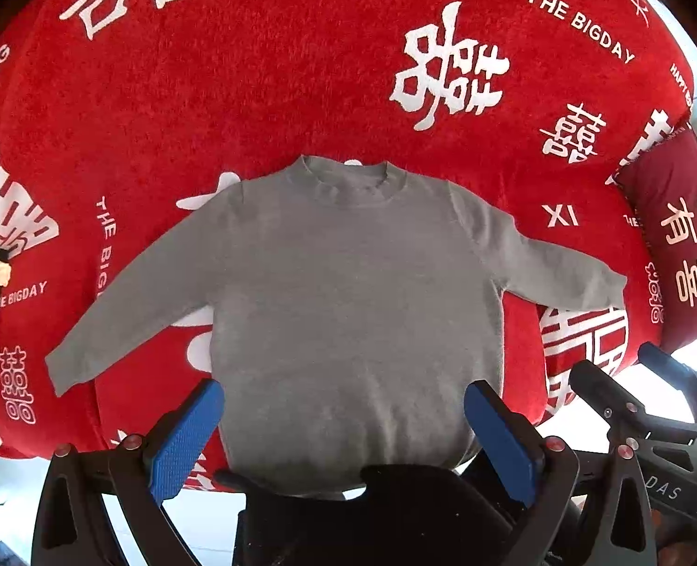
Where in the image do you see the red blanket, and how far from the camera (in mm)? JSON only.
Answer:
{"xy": [247, 96], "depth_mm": 300}

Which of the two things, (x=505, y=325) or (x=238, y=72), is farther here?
(x=505, y=325)

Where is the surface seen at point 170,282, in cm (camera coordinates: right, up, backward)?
(-26.1, 0.3, -36.6)

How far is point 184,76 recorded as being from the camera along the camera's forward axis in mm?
248

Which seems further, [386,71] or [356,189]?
[356,189]

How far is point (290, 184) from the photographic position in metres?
0.420

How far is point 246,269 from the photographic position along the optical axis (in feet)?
1.241

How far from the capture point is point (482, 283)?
40.7 centimetres

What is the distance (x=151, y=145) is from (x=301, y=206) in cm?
25.4

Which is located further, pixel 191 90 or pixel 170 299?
pixel 170 299

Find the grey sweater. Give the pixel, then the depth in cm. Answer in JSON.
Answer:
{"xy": [355, 315], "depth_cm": 37.5}

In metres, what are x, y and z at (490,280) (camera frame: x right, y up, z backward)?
(0.219, 0.005, -0.408)

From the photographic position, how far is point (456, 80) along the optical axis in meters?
0.323

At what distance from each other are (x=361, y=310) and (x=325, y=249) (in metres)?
0.098

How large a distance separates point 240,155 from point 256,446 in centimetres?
41.7

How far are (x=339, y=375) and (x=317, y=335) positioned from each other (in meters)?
0.058

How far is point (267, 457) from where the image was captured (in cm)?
32.1

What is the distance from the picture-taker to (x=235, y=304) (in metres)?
0.361

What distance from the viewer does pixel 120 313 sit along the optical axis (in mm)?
350
